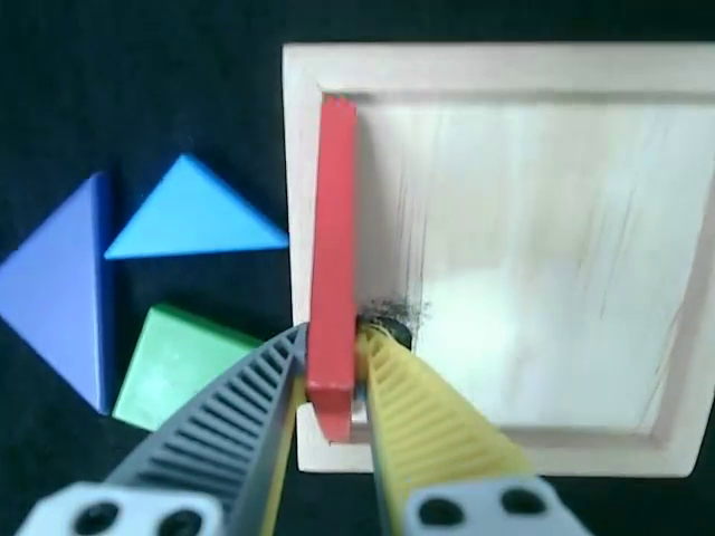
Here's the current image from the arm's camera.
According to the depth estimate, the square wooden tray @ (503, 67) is 12 centimeters from the camera.
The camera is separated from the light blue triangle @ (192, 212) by 12 centimeters.
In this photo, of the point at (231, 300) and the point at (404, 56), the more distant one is the point at (231, 300).
